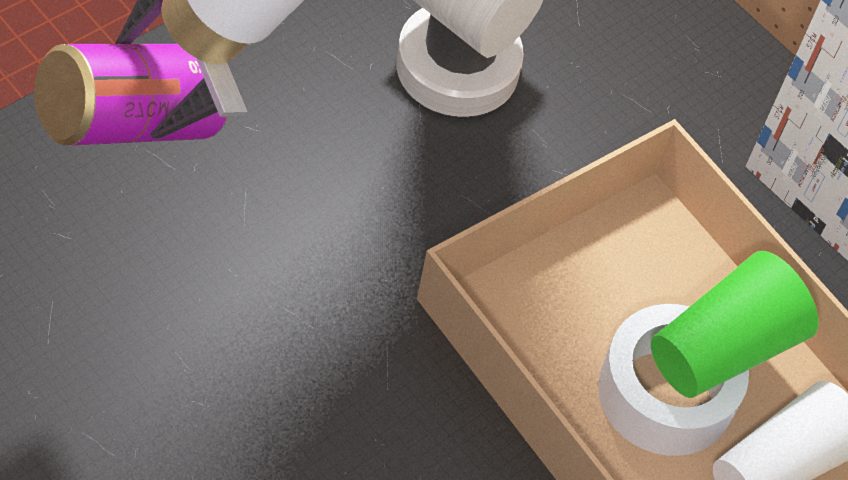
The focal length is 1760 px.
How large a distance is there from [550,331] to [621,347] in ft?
0.26

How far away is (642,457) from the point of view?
4.613 ft

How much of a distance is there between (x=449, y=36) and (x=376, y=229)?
7.07 inches

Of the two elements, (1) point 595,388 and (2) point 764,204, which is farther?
(2) point 764,204

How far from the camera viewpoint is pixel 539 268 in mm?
1493

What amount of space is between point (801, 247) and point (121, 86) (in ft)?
2.19

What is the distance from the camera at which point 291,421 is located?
1.39m

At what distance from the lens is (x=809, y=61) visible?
1.44m

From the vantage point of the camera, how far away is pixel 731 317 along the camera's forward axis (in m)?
1.35

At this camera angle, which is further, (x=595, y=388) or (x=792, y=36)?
(x=792, y=36)

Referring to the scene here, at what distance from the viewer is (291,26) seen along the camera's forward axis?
1611mm

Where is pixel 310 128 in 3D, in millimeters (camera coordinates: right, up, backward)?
(-100, 98, -1551)

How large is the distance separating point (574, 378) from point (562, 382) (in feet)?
0.04

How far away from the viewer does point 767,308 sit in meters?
1.35

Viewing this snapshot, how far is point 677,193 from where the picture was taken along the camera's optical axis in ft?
5.07

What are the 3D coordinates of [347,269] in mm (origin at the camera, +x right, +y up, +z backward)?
(-64, -25, -1475)

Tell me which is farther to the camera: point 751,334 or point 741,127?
point 741,127
